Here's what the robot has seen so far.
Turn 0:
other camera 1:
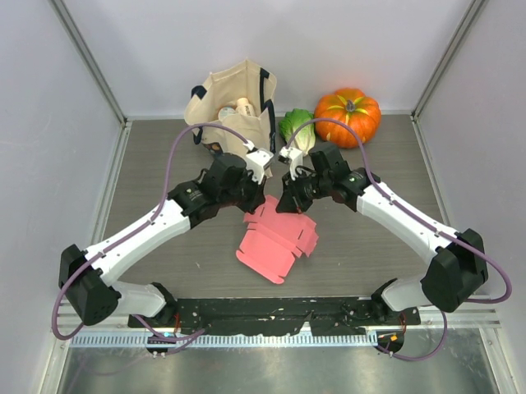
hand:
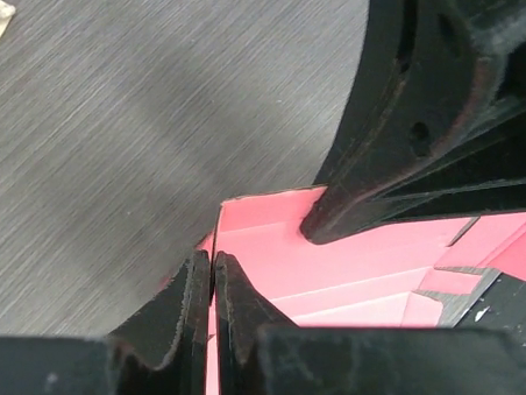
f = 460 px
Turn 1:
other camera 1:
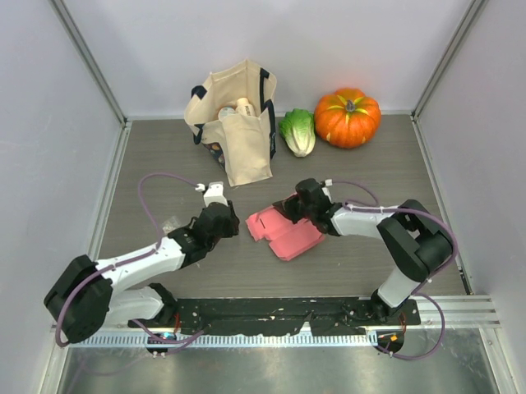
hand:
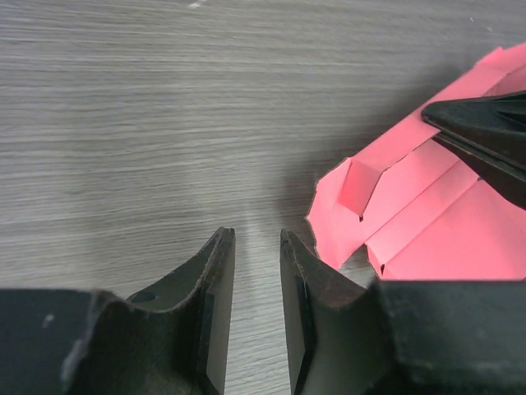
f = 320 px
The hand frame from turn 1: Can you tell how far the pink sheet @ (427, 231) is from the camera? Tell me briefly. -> Depth: 25.3 centimetres.
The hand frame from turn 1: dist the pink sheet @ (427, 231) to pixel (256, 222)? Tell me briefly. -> roughly 13.9 centimetres
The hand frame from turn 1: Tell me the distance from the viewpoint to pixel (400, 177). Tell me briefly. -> About 23.1 centimetres from the camera.
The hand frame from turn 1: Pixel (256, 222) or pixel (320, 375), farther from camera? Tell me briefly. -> Pixel (256, 222) sits farther back.
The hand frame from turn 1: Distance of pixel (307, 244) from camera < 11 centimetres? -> Nope
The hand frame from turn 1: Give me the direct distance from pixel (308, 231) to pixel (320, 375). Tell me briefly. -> I'd say 16.4 centimetres.
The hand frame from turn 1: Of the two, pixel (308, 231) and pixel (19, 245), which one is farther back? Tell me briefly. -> I'd go with pixel (308, 231).
